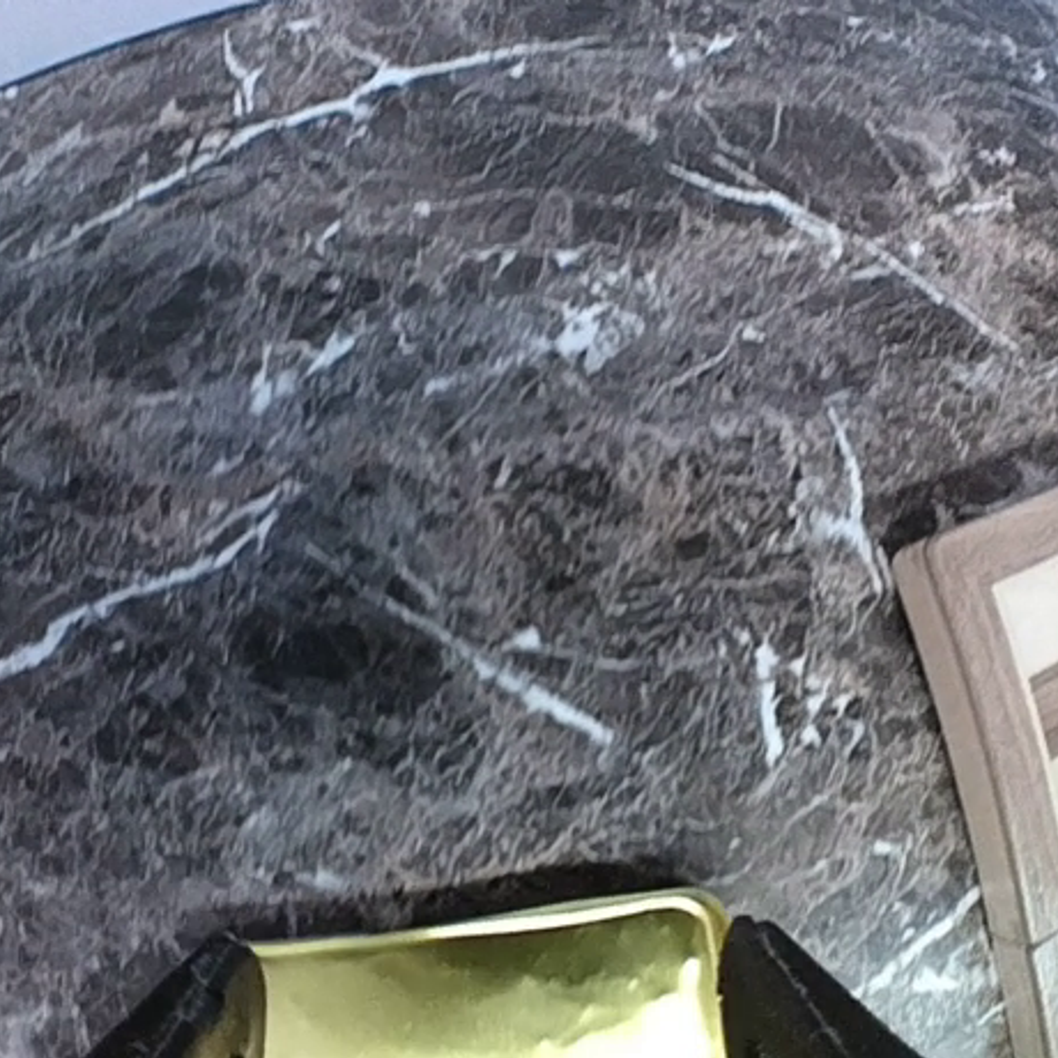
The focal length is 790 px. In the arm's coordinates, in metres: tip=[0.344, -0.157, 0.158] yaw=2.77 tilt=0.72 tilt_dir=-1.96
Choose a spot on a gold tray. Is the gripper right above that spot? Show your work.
Gold tray: pixel (569, 1001)
Where the gripper would land: (484, 869)
Offset right in the picture ≈ 0.026 m
Offset up in the picture ≈ -0.045 m
Picture right, in the arm's axes = (cos(yaw), sin(yaw)) = (cos(2.77), sin(2.77)) = (-0.932, 0.363)
Picture up, in the arm's axes = (-sin(yaw), cos(yaw)) = (-0.363, -0.932)
Move = offset right * picture right + offset up * picture up = 0.026 * (-0.932, 0.363) + (-0.045) * (-0.363, -0.932) = (-0.008, 0.051) m
New position = tip + move = (0.344, -0.157) + (-0.008, 0.051) = (0.336, -0.106) m
Distance to move = sqrt((-0.008)^2 + 0.051^2) = 0.052 m
Lined up (within 0.02 m)? 0.052 >= 0.02, so no
